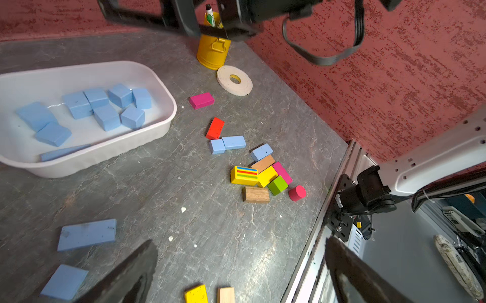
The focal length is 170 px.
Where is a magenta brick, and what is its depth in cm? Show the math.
Position in the image: (201, 100)
Edges: (190, 104), (212, 97)
Apparent size = sqrt((212 - 190)^2 + (104 - 97)^2) = 23 px
Actual size: about 6.3 cm
Depth = focal length * actual size / apparent size = 170 * 6.3 / 23 = 46.6 cm
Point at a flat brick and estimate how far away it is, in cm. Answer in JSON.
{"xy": [86, 235], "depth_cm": 23.9}
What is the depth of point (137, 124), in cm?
34.4
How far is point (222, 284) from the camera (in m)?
0.286
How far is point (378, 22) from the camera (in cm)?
49.7
